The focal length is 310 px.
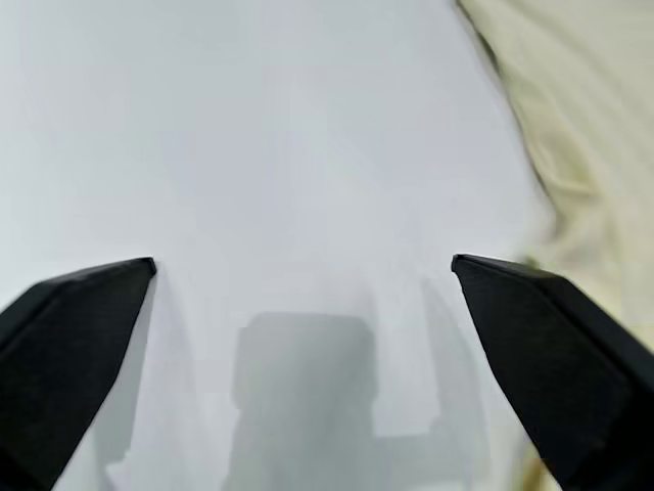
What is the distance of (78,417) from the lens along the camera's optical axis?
0.069m

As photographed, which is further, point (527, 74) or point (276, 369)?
point (527, 74)

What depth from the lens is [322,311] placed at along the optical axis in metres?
0.119

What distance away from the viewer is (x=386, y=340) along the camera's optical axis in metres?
0.122

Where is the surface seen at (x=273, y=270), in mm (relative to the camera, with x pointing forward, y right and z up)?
(118, -20, -4)

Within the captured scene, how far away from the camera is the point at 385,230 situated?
0.138m

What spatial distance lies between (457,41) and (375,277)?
180 mm

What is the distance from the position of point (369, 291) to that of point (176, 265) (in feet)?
0.241

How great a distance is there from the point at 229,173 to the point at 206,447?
0.326 feet

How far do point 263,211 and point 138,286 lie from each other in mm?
52

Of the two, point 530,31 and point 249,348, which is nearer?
point 249,348

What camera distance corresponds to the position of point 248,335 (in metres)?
0.111

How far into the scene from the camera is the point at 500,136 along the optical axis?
0.184 m

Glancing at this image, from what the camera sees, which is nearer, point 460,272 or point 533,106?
point 460,272

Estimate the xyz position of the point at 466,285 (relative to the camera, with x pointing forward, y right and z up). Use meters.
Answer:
(0.094, 0.043, -0.008)

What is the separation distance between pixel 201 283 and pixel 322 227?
5.2 centimetres

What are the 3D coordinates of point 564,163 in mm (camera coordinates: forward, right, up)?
(182, 140, 57)

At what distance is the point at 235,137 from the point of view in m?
0.135

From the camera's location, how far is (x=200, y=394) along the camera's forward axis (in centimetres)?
10.2

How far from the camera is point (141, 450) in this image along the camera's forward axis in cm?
9.3

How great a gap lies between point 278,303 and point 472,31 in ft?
0.747
